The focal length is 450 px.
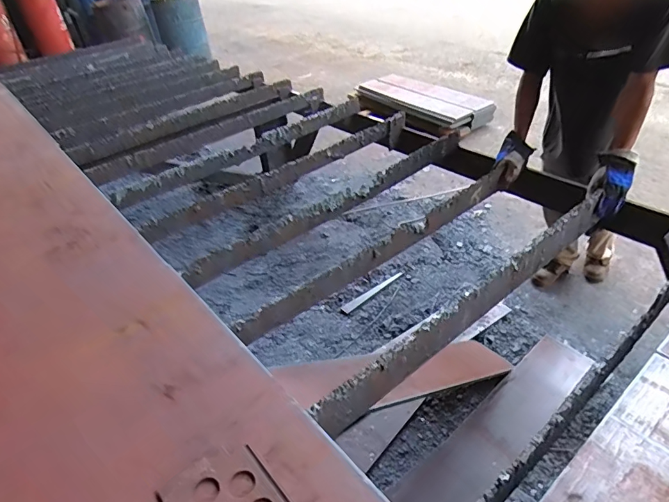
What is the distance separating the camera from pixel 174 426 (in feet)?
2.81

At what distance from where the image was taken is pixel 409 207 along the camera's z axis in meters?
2.68

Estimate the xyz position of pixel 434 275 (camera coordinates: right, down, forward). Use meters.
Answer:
(0.503, 0.121, 2.247)

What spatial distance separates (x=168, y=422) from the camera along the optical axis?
869 mm

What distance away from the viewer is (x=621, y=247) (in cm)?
237.7

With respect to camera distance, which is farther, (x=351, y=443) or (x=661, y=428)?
(x=351, y=443)

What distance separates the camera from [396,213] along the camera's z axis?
2662mm

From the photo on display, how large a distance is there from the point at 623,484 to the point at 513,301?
1.44m

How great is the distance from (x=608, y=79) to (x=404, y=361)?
1137 millimetres

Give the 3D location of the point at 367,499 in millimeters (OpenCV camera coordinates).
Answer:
(52, 389, 703)

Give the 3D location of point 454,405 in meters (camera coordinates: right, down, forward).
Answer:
(0.439, 0.566, 1.634)

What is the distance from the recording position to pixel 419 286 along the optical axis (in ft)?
7.22

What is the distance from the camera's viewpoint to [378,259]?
4.344 feet

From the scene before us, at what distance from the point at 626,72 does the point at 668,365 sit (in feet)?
3.12

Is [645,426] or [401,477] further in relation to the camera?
[401,477]

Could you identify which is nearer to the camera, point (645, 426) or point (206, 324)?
point (645, 426)

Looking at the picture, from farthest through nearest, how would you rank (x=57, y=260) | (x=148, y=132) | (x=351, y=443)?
1. (x=148, y=132)
2. (x=351, y=443)
3. (x=57, y=260)

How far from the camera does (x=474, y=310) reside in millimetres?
1122

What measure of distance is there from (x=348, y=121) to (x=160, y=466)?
1883 millimetres

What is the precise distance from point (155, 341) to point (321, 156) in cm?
105.2

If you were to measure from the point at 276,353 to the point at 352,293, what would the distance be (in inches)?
19.48

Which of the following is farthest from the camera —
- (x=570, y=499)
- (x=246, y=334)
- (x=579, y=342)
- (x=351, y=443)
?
(x=579, y=342)

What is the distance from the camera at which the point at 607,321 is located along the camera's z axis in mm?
1889
